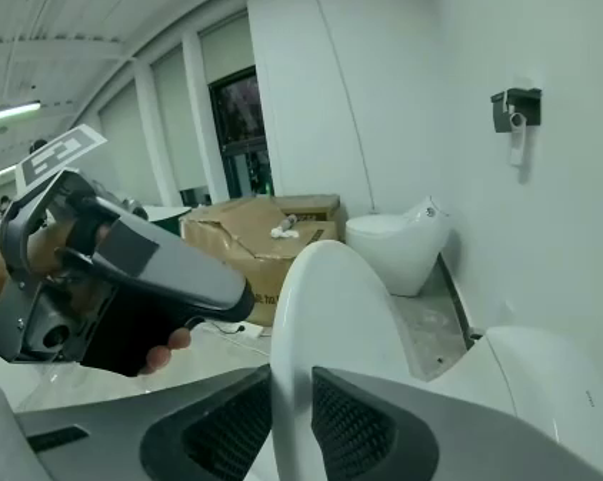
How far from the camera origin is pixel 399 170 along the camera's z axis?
1.664 m

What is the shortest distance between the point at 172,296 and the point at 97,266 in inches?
1.55

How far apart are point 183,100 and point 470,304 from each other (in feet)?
11.403

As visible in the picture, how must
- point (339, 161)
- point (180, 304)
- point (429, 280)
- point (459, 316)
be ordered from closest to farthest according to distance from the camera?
point (180, 304) < point (459, 316) < point (429, 280) < point (339, 161)

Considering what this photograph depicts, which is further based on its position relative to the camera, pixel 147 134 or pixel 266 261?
pixel 147 134

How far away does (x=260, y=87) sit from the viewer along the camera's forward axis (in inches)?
71.07

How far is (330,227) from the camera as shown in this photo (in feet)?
4.333

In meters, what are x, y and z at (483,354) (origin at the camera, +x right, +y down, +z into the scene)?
(0.314, 0.185, 0.275)

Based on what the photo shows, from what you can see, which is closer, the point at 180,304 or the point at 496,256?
the point at 180,304

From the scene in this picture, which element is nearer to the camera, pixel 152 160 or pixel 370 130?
pixel 370 130

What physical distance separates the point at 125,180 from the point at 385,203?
405.5 cm

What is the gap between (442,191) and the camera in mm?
1555

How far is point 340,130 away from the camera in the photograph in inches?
67.93

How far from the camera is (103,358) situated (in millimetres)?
95

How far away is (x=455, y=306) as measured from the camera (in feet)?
3.707

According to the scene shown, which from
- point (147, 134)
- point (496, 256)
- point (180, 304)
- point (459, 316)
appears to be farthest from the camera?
point (147, 134)

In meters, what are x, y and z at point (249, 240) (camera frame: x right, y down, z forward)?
(-0.268, -0.002, 1.094)

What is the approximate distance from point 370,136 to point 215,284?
1885 mm

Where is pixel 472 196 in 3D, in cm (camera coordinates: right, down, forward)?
(95.3, -26.8, 104.0)

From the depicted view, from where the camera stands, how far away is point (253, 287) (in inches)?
42.74

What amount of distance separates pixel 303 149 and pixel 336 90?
22.34 inches

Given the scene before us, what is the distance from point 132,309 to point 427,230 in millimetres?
1256

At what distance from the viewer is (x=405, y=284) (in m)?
1.250
